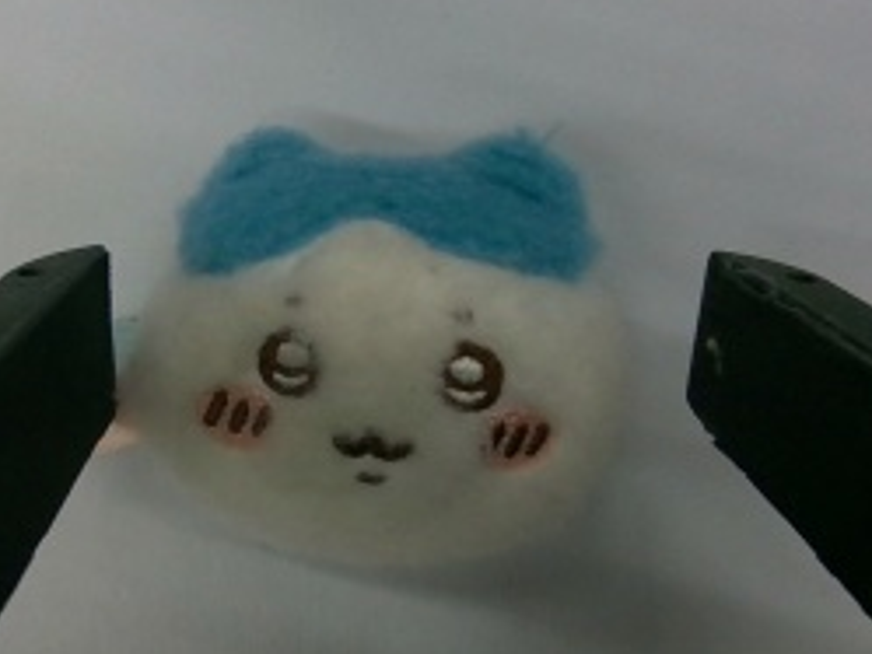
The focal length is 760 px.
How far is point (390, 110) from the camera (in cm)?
12.0
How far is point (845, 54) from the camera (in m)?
0.116
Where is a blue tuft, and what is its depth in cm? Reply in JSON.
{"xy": [488, 197], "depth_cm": 8.9}
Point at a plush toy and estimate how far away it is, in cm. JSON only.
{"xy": [369, 386], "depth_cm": 8.3}
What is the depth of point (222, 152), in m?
0.121
